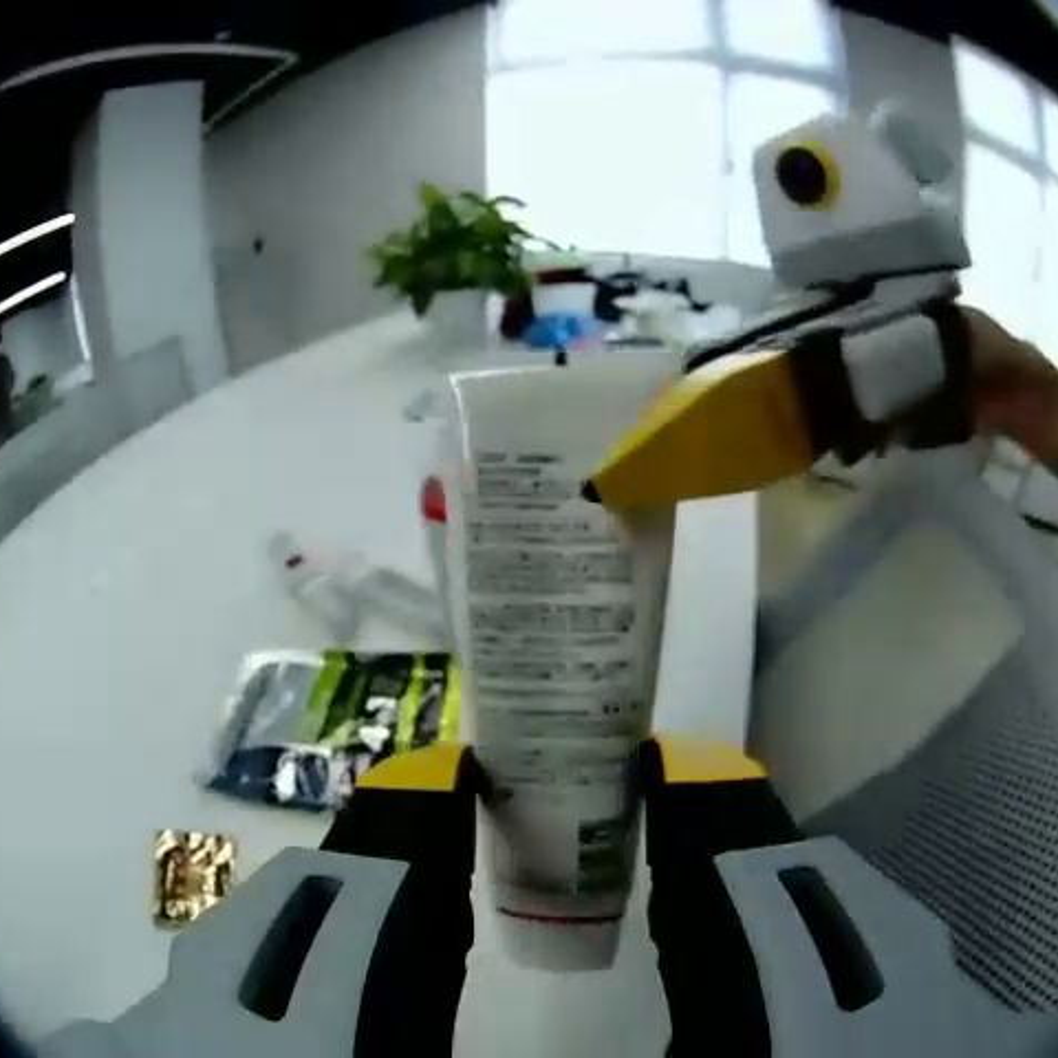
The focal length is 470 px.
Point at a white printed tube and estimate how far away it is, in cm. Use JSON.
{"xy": [556, 578], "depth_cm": 9.3}
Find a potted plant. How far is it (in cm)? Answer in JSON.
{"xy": [459, 254], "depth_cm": 72.9}
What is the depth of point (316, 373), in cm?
84.9
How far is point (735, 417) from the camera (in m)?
0.08
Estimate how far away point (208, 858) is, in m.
0.16
